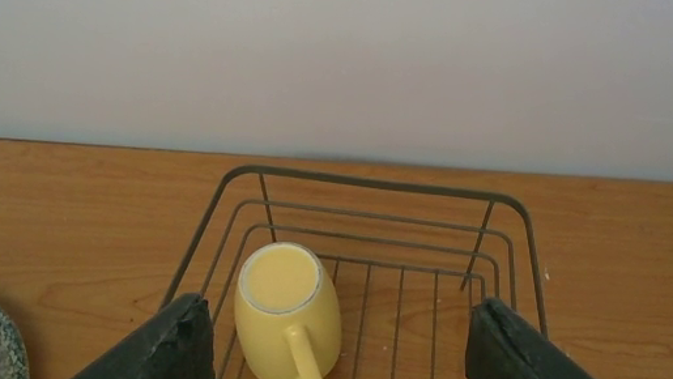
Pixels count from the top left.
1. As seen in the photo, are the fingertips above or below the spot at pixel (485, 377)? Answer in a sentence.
In the photo, the fingertips are above the spot at pixel (485, 377).
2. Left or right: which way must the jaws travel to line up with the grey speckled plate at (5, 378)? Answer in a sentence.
To center on the grey speckled plate, the arm must translate left.
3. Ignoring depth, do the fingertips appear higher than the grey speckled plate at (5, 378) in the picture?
Yes.
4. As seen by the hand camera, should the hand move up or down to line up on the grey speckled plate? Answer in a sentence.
For the fingers to point right at the grey speckled plate, the wrist-cam view says move down.
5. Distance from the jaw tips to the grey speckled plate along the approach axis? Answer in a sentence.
The forward distance from the fingertips along the gripper's pointing direction to the grey speckled plate is 0.198 meters.
